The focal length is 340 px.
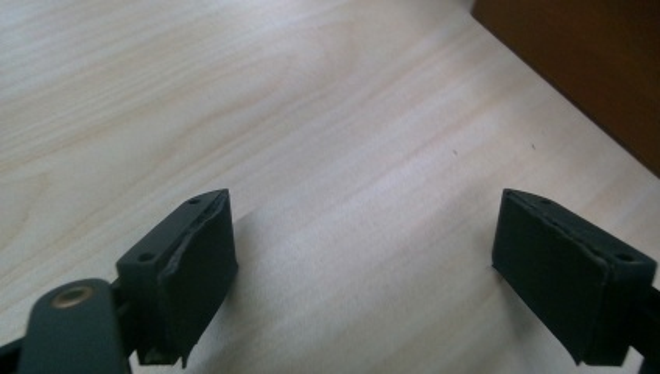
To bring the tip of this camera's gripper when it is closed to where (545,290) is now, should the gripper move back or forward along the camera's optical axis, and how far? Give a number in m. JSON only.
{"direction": "back", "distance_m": 0.041}

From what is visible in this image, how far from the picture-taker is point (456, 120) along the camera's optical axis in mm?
126

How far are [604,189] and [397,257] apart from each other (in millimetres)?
76

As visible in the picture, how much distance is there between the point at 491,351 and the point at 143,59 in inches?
6.45

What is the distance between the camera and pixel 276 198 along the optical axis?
114 mm

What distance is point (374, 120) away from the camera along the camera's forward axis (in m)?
0.127

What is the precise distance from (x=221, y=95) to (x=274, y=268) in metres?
0.071

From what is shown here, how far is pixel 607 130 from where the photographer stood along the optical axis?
0.403ft

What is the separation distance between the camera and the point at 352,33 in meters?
0.144

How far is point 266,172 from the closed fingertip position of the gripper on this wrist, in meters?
0.034

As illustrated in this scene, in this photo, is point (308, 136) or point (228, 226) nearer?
point (228, 226)

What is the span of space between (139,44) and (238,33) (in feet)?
0.138

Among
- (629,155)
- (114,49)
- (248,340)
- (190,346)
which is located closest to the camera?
(190,346)

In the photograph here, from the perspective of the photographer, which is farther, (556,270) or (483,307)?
(483,307)

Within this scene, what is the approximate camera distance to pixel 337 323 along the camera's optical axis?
0.098 meters

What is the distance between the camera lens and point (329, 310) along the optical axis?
3.90 inches

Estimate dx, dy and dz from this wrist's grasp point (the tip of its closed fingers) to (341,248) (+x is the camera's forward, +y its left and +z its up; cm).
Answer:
(-0.6, 0.6, -1.2)

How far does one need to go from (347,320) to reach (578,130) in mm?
109

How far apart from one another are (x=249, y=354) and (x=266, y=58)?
10.9cm

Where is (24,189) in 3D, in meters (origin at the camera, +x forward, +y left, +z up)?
(0.115, 0.105, -0.001)

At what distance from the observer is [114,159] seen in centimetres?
12.0

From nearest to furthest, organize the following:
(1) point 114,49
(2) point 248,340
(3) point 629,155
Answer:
(2) point 248,340 < (3) point 629,155 < (1) point 114,49

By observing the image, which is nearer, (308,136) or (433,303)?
(433,303)

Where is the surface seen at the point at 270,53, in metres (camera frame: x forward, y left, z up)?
(0.140, 0.025, 0.055)

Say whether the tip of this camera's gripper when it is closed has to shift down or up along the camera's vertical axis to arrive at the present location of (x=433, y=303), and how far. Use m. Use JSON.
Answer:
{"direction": "down", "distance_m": 0.027}

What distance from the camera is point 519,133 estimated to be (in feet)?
0.407

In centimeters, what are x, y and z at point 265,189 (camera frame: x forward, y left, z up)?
(11.6, 2.2, -0.1)
